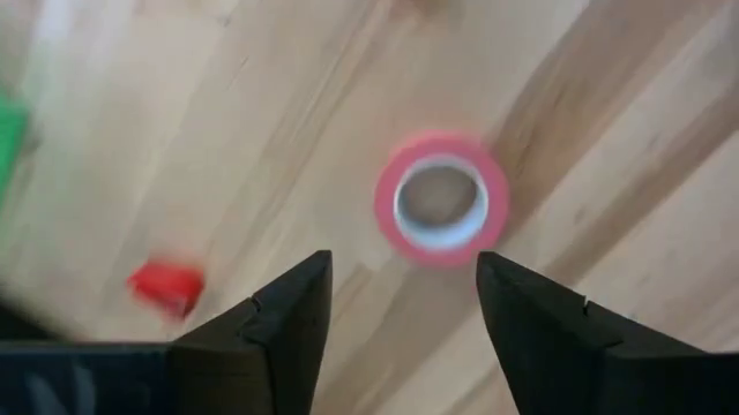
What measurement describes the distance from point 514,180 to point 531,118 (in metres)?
0.03

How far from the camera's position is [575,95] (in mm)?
171

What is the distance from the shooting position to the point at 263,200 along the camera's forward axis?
208mm

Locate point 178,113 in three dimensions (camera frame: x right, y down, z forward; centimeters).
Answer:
(-10.4, -5.3, 19.9)

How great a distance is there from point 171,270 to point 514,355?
20.6 centimetres

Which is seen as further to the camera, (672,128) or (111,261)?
(111,261)

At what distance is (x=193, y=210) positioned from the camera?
8.49 inches

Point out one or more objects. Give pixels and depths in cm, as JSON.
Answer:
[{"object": "pink tape roll", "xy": [442, 200], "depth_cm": 19.4}]

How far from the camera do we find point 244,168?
204 mm

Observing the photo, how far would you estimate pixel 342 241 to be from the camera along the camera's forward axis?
20.9 cm

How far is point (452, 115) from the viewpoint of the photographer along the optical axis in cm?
18.1

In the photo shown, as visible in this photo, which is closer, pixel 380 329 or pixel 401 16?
pixel 401 16

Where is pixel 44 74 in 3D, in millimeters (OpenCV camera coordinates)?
(-180, -75, 203)

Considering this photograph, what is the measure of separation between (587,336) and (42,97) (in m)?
0.28

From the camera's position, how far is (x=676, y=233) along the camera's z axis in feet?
0.60

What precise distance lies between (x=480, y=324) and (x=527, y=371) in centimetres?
14.0

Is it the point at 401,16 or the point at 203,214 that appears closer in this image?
the point at 401,16

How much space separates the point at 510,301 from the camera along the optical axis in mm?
85
